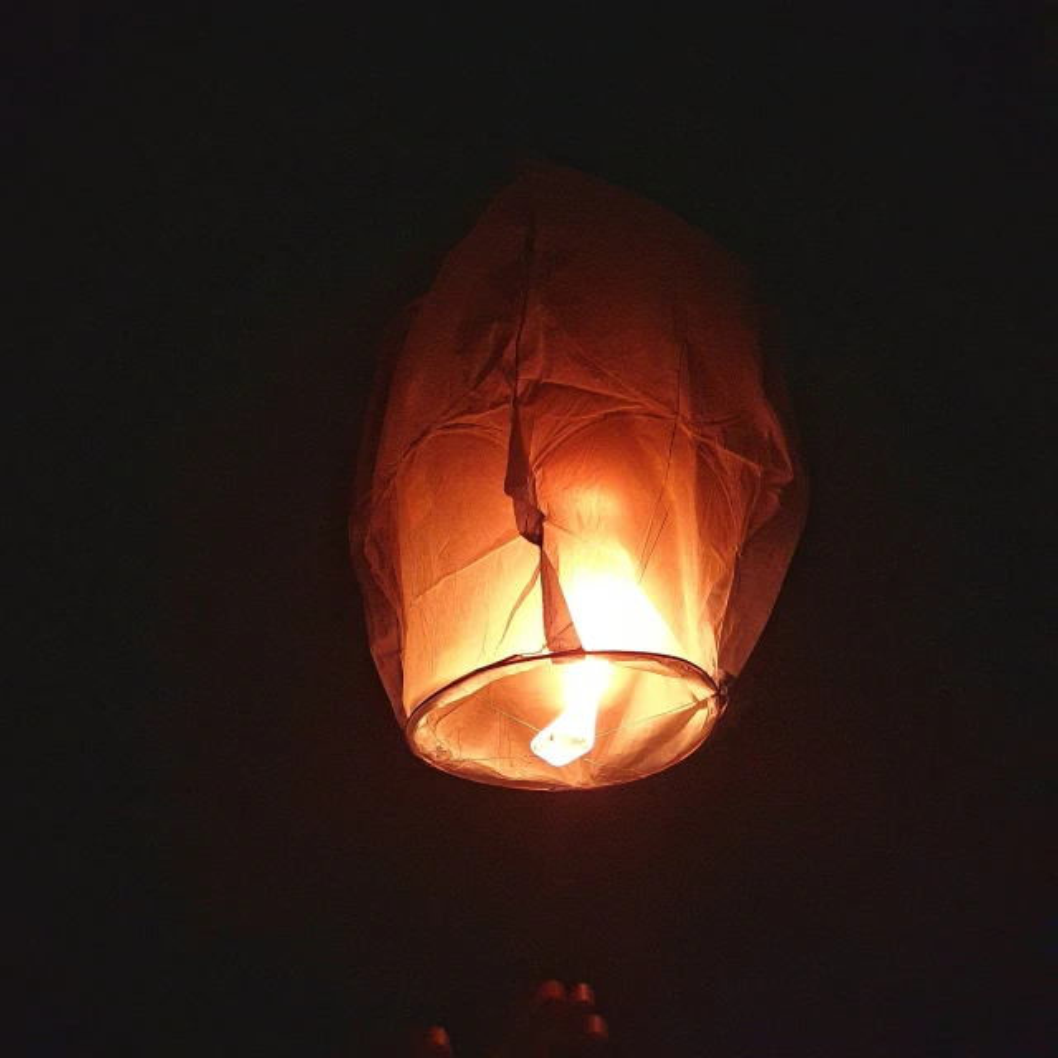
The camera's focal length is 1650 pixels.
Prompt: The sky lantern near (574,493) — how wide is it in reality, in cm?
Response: About 50.1 centimetres across.

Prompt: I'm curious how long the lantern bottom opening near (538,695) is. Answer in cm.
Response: My estimate is 38.1 centimetres.

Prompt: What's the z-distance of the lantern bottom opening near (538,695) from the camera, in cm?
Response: The camera is 197.9 centimetres from the lantern bottom opening near (538,695).

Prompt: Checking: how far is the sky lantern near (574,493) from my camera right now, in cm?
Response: I'd estimate 178.2 centimetres.

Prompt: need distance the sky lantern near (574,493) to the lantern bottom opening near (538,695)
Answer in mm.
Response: Approximately 311 millimetres.

